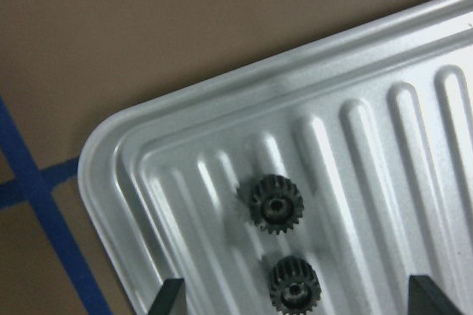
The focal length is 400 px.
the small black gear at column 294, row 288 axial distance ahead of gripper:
0.8 centimeters
